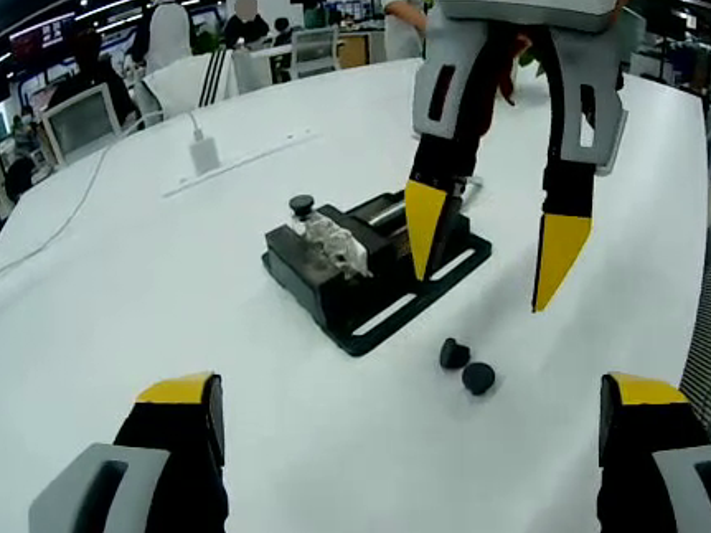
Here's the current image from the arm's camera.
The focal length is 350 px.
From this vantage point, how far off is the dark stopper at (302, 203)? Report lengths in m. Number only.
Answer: 0.242
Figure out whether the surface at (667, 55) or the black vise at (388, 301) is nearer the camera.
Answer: black vise at (388, 301)
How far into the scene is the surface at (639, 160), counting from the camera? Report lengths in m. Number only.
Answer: 0.382
